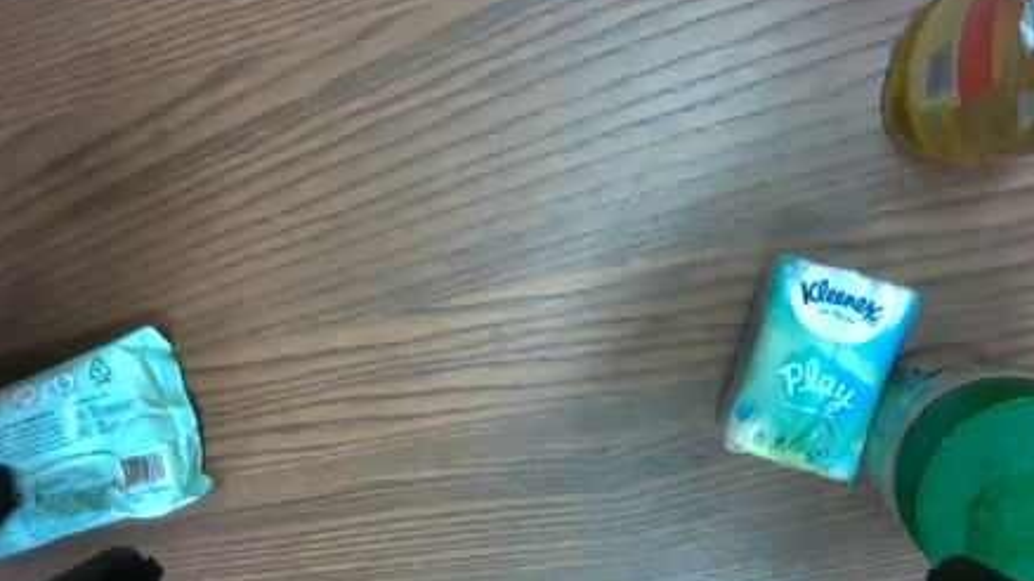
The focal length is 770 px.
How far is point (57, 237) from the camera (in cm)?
34.9
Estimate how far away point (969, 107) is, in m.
0.213
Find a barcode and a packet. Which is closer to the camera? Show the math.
Barcode: pixel (945, 57), depth ≈ 22.0 cm
Packet: pixel (88, 428), depth ≈ 33.6 cm
Comparison: 22.0 < 33.6
Closer to the camera: barcode
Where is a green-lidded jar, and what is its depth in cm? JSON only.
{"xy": [1018, 478], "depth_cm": 21.4}
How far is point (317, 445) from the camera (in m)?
0.339
